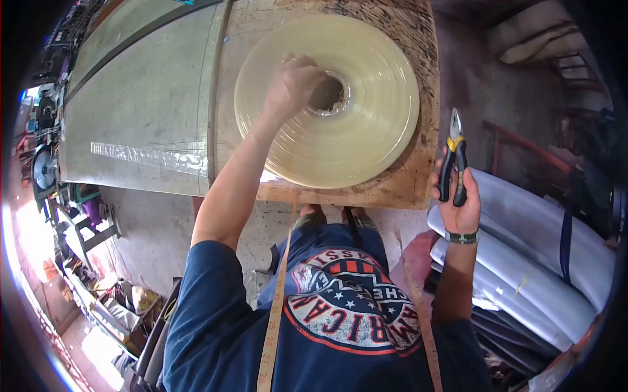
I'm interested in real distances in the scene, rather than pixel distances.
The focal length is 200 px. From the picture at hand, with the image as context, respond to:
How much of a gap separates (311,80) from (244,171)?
0.648ft

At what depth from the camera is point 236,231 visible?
31.0 cm

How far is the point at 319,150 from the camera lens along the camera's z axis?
15.41 inches

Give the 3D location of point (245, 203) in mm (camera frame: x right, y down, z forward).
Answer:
(-119, 17, 320)

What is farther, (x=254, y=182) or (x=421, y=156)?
(x=421, y=156)

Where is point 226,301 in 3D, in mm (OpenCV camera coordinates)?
(-112, 132, 202)

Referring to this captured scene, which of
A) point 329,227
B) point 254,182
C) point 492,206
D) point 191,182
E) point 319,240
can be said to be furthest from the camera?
point 492,206

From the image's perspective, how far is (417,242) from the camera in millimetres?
1390

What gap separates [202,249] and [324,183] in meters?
0.260

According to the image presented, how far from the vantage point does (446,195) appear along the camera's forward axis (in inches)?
11.88

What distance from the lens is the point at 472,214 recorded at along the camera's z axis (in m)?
0.246

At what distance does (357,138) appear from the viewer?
0.378 meters

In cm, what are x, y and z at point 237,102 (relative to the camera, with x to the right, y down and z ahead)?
(-17.0, -19.5, 37.4)

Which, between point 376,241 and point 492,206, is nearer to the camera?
point 376,241

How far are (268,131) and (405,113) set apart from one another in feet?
0.890

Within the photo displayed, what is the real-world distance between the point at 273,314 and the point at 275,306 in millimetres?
14

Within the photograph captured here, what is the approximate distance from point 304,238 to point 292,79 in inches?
17.11

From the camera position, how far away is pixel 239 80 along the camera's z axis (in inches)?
14.17

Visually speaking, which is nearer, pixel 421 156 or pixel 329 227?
pixel 421 156

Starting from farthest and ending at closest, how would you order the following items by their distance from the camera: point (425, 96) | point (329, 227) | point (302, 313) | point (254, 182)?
point (329, 227), point (425, 96), point (254, 182), point (302, 313)

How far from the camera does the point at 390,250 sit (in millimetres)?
1409

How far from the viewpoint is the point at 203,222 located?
10.52 inches

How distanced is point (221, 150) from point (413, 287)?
50.7cm
